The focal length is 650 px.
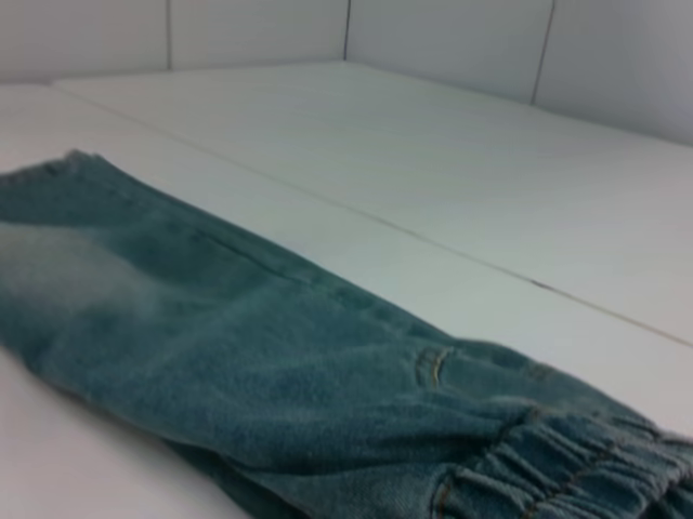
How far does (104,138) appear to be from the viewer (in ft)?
2.16

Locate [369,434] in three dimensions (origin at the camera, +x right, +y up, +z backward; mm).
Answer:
(6, -63, -239)

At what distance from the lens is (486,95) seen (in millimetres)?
1098

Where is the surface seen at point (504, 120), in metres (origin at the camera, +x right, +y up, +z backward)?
(0.220, 0.206, -0.961)

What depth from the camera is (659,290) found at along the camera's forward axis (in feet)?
1.54

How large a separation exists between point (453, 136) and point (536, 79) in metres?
0.28

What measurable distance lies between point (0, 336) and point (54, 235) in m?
0.11

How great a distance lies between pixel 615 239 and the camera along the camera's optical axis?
0.56 m

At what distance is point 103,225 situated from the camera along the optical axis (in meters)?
0.44

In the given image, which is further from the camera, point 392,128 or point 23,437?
point 392,128

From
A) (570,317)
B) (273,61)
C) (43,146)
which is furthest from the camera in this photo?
(273,61)

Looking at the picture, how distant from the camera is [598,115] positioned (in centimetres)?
99.1

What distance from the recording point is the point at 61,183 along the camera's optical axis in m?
0.50

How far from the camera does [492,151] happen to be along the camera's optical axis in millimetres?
787

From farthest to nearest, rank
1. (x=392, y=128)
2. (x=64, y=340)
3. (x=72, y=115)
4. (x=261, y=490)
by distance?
(x=392, y=128) > (x=72, y=115) > (x=64, y=340) > (x=261, y=490)

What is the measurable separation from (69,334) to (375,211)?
0.973 feet

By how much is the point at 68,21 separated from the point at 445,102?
548 millimetres

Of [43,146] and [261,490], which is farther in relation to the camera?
[43,146]

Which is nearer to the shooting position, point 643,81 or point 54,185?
point 54,185

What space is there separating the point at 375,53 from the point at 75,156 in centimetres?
78.2

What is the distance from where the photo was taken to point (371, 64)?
1214 millimetres

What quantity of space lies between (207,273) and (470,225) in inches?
9.58

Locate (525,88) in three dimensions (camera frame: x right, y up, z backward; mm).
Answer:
(273, 276, -1048)
